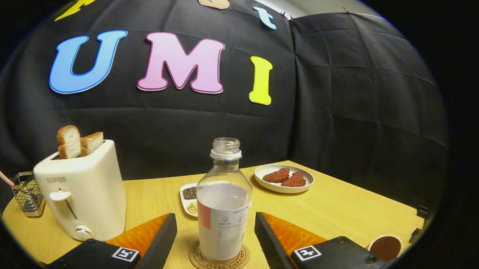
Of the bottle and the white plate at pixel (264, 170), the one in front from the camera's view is the bottle.
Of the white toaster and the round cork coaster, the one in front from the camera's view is the white toaster.
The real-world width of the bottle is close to 5.5 centimetres.
